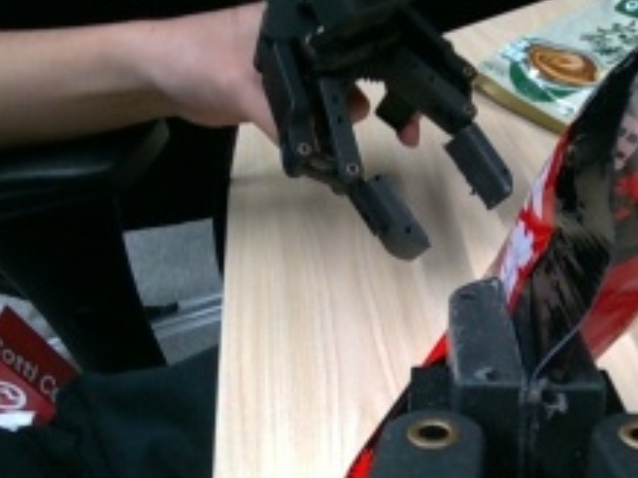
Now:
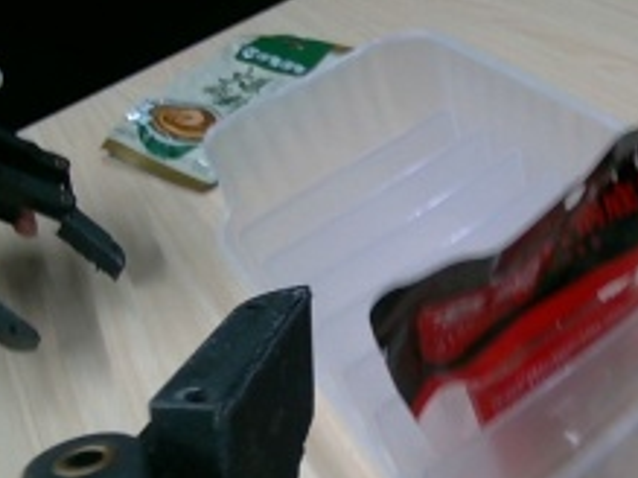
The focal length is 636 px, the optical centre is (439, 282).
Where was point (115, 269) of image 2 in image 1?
[496, 196]
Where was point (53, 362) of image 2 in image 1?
[411, 285]
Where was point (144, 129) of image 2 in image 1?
[516, 66]
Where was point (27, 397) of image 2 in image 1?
[380, 315]
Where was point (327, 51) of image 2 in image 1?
out of view
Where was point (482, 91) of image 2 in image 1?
out of view
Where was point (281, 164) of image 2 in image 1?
out of view
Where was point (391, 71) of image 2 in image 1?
out of view
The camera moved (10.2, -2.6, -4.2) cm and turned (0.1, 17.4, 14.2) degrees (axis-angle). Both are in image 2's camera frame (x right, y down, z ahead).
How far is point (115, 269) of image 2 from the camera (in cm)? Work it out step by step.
Match in image 1: (496, 196)
Lens distortion: small
Without the rotation = (496, 196) rotated by (-0.1, -17.4, -14.2) degrees = (279, 208)
Disparity in x = 279 - 115 = 164 px
Pixels from centre = 279 - 439 = -160 px
Depth = (focal length * move right - pixels from centre * move ahead) / disparity = (636 * 10.2 - (-160) * (-4.2)) / 164 = (6487.2 - 672) / 164 = 5815.2 / 164 = 35.5 cm
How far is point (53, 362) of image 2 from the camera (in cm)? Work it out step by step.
Match in image 1: (411, 285)
Lens distortion: small
Without the rotation = (411, 285) rotated by (-0.1, -17.4, -14.2) degrees = (213, 319)
Disparity in x = 213 - 53 = 160 px
Pixels from centre = 213 - 439 = -226 px
Depth = (focal length * move right - pixels from centre * move ahead) / disparity = (636 * 10.2 - (-226) * (-4.2)) / 160 = (6487.2 - 949.2) / 160 = 5538 / 160 = 34.6 cm
